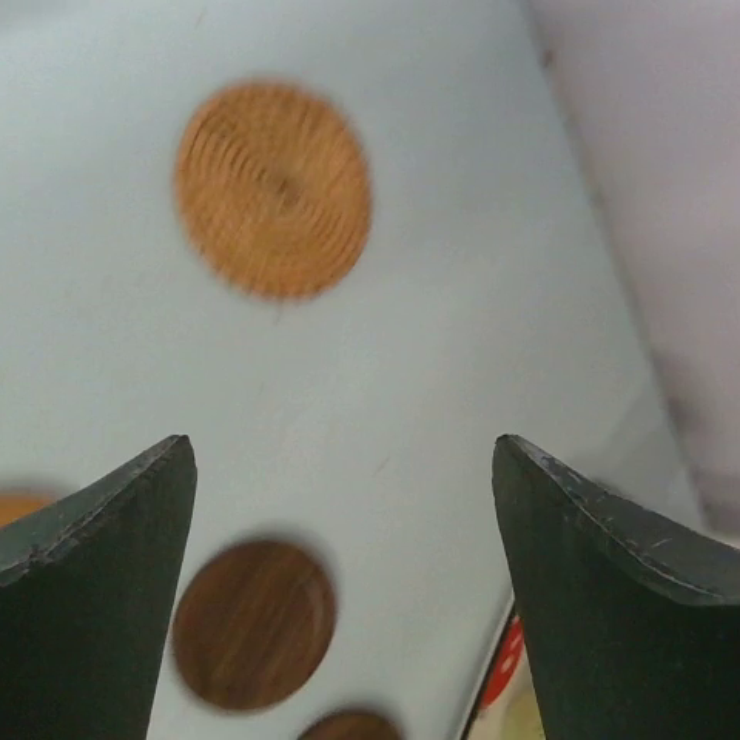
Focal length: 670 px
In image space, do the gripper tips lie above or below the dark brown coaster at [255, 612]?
above
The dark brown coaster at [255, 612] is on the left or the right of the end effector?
left
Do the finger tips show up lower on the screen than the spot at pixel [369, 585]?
no
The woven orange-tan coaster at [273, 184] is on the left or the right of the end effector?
left
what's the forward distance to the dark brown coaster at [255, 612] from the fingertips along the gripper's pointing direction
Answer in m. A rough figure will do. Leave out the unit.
0.04
